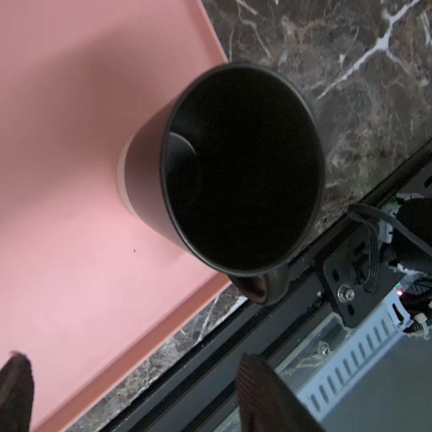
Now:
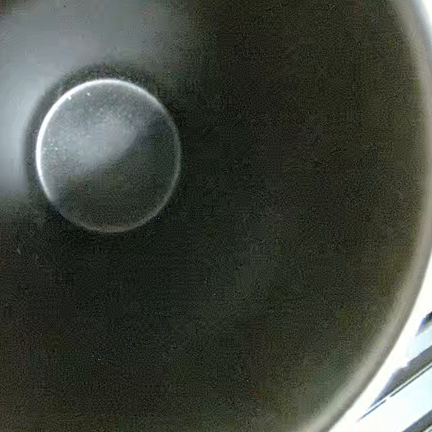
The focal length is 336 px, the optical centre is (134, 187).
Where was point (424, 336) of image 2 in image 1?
[288, 275]
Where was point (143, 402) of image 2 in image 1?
moved
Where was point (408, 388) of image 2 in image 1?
[281, 307]
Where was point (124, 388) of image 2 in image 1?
moved
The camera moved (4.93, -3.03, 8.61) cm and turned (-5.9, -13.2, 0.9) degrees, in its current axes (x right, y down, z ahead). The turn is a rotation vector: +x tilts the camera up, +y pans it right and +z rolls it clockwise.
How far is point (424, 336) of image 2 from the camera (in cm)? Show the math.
Match in image 1: (288, 275)
Lens distortion: small, but non-square pixels can throw off triangulation
Estimated depth ≈ 17.1 cm
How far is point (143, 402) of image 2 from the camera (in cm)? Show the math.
Match in image 1: it moved, so can't triangulate
Estimated depth ≈ 6.0 cm
